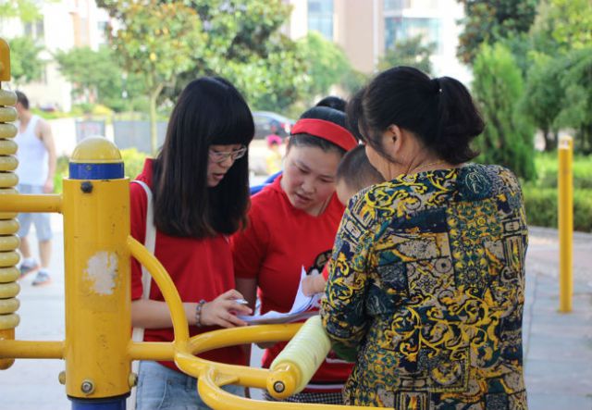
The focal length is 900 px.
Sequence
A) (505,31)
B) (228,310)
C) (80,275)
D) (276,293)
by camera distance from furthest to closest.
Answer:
(505,31)
(276,293)
(228,310)
(80,275)

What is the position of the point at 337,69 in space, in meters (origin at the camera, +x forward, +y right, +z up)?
(54.22, 2.47, 8.10)

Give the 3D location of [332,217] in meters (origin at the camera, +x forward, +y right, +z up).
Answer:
(2.68, 0.11, -0.04)

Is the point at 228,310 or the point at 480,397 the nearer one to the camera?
the point at 480,397

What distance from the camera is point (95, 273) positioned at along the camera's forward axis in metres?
1.71

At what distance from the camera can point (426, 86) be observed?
6.02 feet

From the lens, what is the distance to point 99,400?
5.75 feet

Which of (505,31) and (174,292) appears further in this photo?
(505,31)

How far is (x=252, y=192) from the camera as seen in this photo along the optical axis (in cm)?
334

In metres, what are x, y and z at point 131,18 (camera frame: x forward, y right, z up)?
(14.08, -2.56, 2.90)

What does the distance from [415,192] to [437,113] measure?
7.9 inches

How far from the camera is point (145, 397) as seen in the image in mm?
2143

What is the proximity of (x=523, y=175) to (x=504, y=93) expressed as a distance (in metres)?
1.15

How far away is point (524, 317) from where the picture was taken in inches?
255

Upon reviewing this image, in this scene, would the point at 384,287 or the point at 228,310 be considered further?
the point at 228,310

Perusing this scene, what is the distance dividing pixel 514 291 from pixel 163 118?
19.4 meters

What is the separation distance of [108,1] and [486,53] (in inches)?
229

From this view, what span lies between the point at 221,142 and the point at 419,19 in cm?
7342

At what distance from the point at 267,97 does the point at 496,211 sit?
28.8m

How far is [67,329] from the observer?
1.75 meters

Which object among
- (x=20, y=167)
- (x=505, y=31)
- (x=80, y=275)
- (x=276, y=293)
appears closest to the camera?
(x=80, y=275)

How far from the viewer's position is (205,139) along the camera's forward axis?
2.25 metres

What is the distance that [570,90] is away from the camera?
9.77 metres
